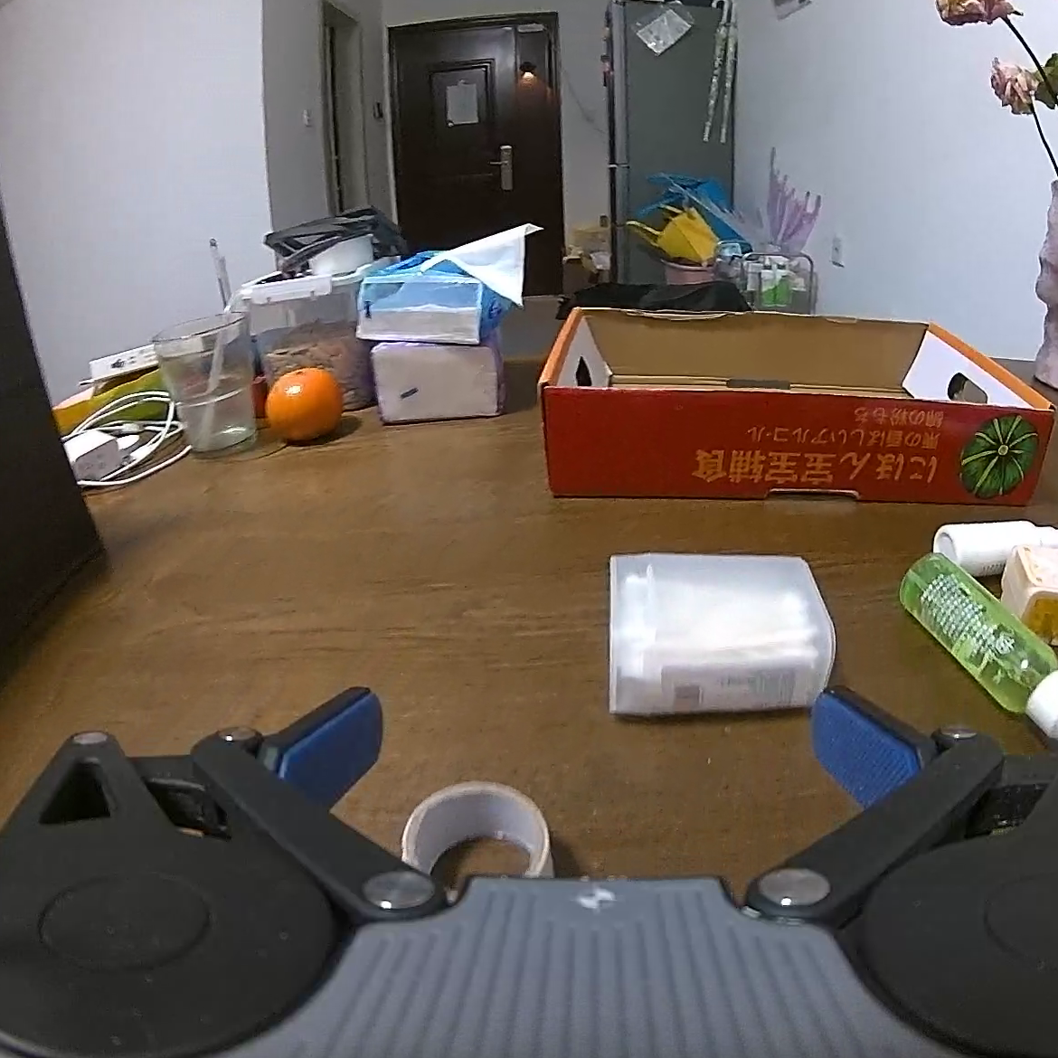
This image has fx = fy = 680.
the white plastic box seen at column 704, row 631 est. width (millimetres): 83
distance the white plastic box seen at column 704, row 631 to the cardboard box seen at column 655, row 406 (millimetres): 170
nearer of the cardboard box seen at column 655, row 406 and the white plastic box seen at column 704, row 631: white plastic box
